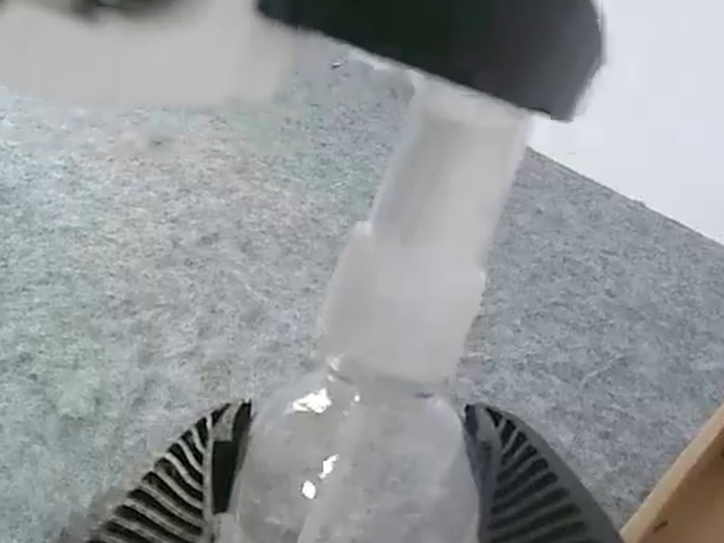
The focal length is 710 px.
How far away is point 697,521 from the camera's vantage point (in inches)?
10.53

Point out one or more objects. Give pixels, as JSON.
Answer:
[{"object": "clear bottle", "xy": [343, 509]}]

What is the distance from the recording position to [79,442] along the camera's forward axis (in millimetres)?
262

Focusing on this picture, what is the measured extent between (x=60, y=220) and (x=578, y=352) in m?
0.265

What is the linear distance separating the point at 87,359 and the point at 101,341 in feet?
0.037

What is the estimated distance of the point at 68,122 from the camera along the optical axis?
0.445 metres

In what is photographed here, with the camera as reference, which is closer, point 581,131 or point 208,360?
point 208,360

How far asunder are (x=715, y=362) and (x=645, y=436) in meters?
0.076

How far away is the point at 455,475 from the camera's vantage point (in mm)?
131

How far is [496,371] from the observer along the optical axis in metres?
0.320

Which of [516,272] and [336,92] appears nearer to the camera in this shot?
[516,272]

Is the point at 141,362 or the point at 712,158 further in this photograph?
the point at 712,158

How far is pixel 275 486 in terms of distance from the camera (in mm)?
130

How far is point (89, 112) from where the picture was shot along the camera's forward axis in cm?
45.8

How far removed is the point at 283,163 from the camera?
44.0cm

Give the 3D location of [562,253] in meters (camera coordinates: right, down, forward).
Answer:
(0.116, -0.010, 0.406)

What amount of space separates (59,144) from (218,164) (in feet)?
0.300

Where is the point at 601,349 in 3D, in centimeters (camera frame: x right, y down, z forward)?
(11.7, 3.8, 34.3)
